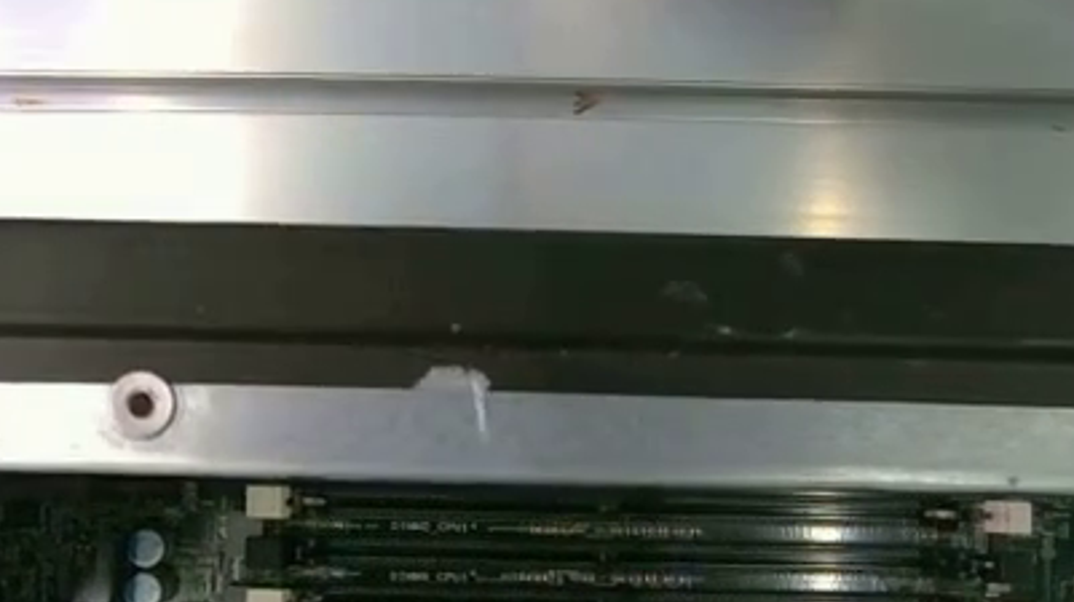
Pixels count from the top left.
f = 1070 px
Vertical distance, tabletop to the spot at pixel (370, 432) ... 0.18 m
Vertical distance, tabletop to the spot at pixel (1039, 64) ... 0.00 m
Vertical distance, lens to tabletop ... 0.26 m
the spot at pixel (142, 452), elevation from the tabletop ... 0.18 m
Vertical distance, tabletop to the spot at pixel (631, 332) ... 0.18 m
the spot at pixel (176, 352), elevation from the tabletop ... 0.18 m
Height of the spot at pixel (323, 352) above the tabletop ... 0.18 m
